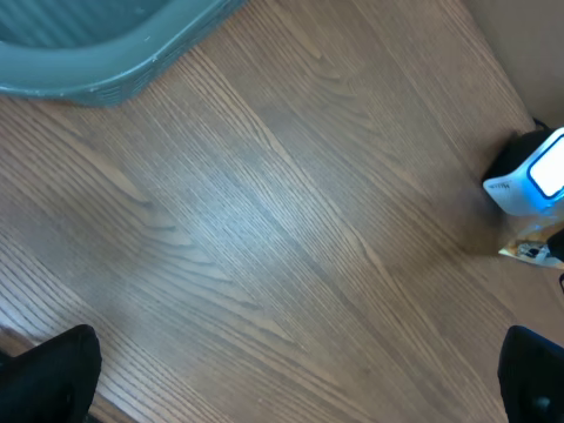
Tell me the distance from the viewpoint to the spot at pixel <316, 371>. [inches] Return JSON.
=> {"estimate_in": 19.8}
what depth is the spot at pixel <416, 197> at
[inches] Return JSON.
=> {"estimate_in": 21.7}
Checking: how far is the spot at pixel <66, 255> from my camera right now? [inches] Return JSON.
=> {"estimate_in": 15.8}
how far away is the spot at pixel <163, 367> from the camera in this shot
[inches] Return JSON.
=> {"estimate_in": 17.3}
